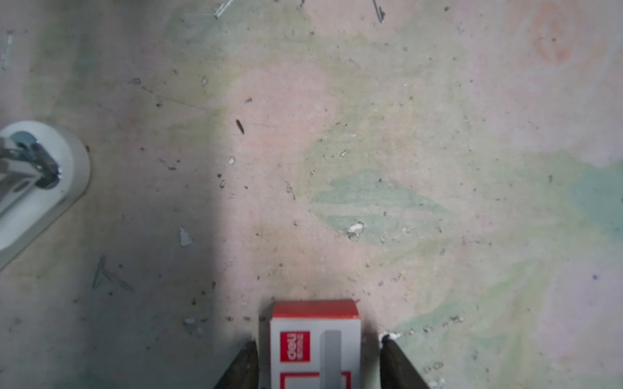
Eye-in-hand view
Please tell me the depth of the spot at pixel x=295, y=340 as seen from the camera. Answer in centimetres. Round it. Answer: 9
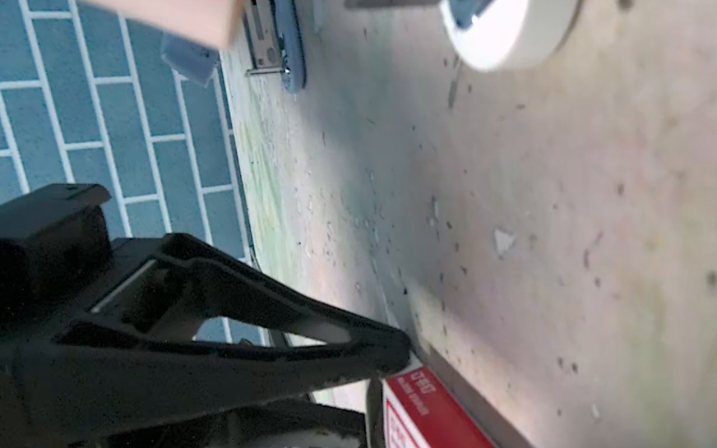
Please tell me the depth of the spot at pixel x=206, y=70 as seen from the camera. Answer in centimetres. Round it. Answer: 44
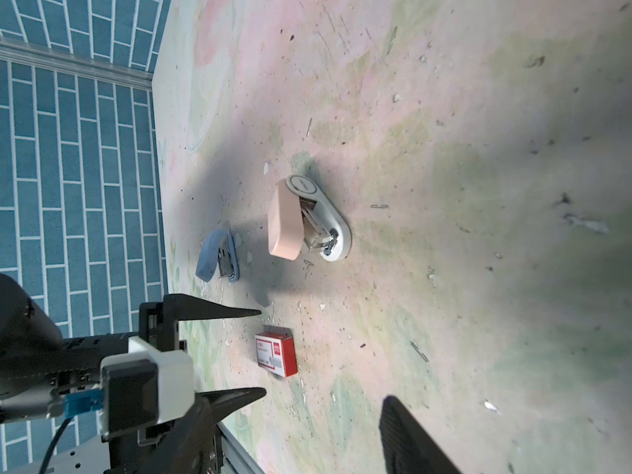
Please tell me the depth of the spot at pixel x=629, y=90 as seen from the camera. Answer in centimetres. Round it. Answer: 10
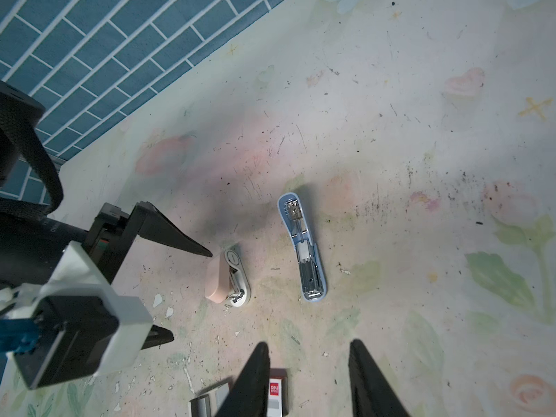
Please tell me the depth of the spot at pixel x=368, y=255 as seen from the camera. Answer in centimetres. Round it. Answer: 23
